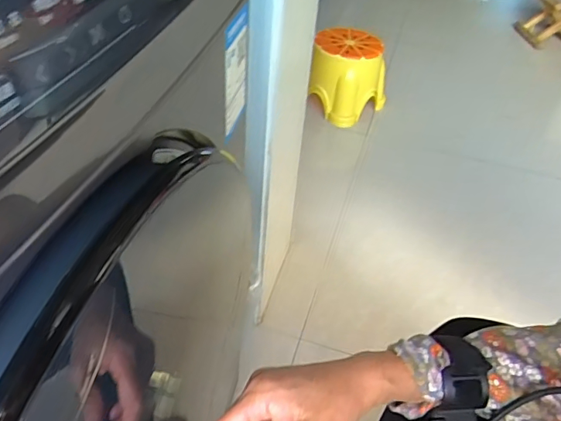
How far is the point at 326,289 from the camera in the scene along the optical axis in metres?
1.107

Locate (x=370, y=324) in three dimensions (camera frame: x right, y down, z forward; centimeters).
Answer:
(19.2, 24.4, 105.4)

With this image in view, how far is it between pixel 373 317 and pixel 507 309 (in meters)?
0.589

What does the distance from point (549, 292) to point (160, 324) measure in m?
1.152

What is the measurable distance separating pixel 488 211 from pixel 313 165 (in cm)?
57.2

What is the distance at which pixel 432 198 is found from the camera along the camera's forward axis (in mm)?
1494

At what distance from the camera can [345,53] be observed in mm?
1617

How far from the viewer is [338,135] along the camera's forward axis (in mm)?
1709

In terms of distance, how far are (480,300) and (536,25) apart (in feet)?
5.431

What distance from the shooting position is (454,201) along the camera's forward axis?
4.950 feet

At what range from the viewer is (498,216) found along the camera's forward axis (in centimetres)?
151.6

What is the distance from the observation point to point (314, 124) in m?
1.684

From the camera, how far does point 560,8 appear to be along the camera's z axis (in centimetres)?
223.3

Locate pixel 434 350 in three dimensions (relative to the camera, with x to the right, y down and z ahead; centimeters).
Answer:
(11.3, 10.3, 36.4)

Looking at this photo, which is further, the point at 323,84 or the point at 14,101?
the point at 323,84

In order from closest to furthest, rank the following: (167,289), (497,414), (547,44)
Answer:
(497,414), (167,289), (547,44)

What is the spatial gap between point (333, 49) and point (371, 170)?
45.1 centimetres

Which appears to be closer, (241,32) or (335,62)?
(241,32)

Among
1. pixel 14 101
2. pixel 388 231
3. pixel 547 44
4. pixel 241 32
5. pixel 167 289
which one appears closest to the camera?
pixel 14 101

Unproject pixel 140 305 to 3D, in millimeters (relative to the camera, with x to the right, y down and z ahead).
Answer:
(-257, 174, 895)

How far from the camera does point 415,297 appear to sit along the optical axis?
44.37 inches

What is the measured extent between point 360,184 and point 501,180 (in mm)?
459
